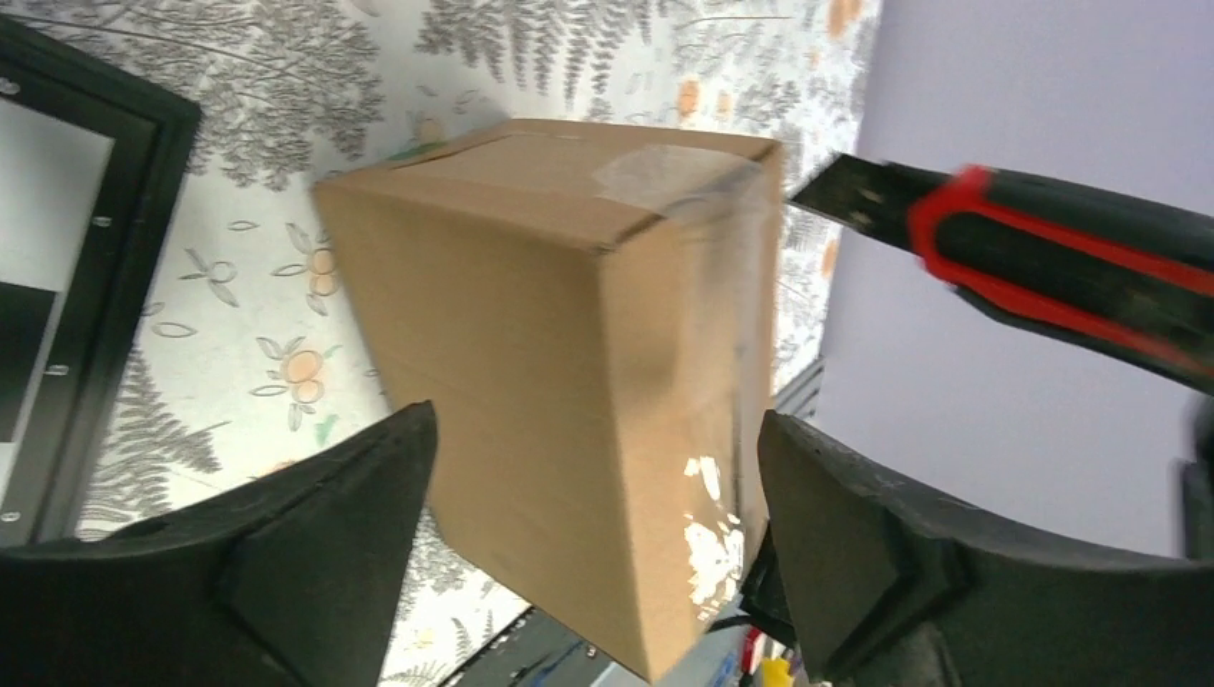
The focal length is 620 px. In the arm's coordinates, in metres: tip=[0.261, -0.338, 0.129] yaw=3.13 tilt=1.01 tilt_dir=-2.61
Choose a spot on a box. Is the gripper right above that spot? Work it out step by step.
Box: pixel (554, 249)
Where the gripper would land: (329, 320)
Gap right in the image ≈ -0.002 m
Gap up in the image ≈ 0.042 m
Image right, in the arm's axes = (cos(yaw), sin(yaw)) = (cos(3.13), sin(3.13)) = (-1.000, 0.012)
Image up, in the arm's axes = (-sin(yaw), cos(yaw)) = (-0.012, -1.000)
Move = gap right × image right + gap up × image up = -0.002 × (-1.000, 0.012) + 0.042 × (-0.012, -1.000) = (0.001, -0.042) m
Target = tip + move = (0.261, -0.338) + (0.001, -0.042) = (0.262, -0.380) m
Length of the move = √(0.001² + (-0.042)²) = 0.042 m
Lined up (within 0.02 m)? 0.042 ≥ 0.02, so no
